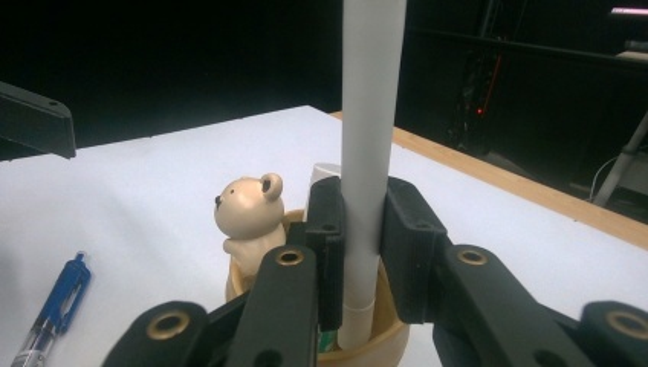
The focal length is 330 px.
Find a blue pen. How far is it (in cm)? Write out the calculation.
Location: (51, 314)
Opposite edges: (43, 307), (70, 322)
Apparent span = √((70 − 43)² + (322 − 307)²) = 31 px
True span ≈ 1.6 cm
Distance = focal length × true span / apparent span = 330 × 1.6 / 31 = 17.0 cm
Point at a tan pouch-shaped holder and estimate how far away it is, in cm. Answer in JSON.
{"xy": [382, 340], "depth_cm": 9.0}
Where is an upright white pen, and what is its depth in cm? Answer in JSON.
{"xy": [367, 144], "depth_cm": 7.6}
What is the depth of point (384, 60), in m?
0.068
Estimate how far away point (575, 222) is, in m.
0.308
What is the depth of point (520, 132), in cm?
173.9
